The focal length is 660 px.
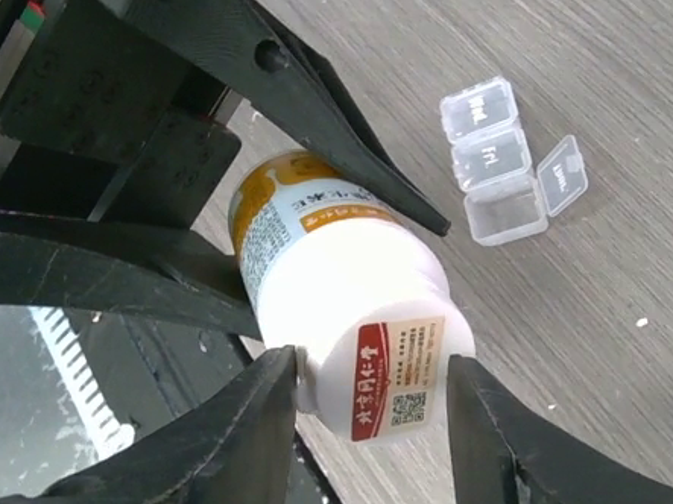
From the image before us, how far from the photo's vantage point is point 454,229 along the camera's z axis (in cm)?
37.3

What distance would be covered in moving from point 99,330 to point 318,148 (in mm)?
337

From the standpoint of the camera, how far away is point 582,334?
0.329 meters

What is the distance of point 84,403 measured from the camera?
1.524 ft

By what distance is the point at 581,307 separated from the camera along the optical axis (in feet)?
1.091

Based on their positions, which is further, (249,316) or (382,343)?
(249,316)

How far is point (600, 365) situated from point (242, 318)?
0.206 meters

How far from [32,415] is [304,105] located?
40.3 centimetres

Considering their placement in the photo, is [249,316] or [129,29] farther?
[249,316]

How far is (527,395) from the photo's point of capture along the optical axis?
33.5 centimetres

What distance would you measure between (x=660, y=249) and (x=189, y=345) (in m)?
0.292

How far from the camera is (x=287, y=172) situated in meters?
0.198

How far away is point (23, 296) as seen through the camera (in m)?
0.171

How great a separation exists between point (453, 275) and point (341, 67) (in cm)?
16.0

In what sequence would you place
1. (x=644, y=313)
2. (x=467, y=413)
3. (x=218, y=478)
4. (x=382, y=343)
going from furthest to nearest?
(x=644, y=313) → (x=382, y=343) → (x=467, y=413) → (x=218, y=478)

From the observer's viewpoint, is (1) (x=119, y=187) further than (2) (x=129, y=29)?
Yes

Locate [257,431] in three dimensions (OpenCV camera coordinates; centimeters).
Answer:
(-1.2, 2.8, 10.0)

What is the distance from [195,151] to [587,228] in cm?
21.5

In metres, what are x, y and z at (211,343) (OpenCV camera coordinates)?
(-0.080, 0.060, 0.430)

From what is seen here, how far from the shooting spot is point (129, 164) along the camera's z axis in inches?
7.94

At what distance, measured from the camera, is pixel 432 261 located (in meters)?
0.166

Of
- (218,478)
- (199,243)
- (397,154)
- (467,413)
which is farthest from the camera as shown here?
(397,154)

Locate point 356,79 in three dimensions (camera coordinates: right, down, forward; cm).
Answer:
(1.3, -10.9, 42.4)
